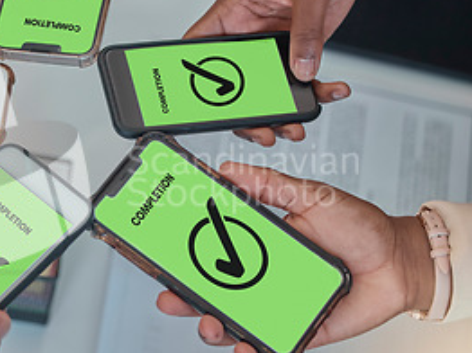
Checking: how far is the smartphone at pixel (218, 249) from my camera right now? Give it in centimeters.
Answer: 56.1 cm
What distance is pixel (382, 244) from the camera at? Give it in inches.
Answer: 22.2 in
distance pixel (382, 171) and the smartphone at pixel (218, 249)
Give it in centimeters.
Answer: 15.4 cm
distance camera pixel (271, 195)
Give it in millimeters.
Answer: 579 mm
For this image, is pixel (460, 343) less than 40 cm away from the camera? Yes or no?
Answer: no
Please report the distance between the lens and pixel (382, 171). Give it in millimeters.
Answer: 652 mm
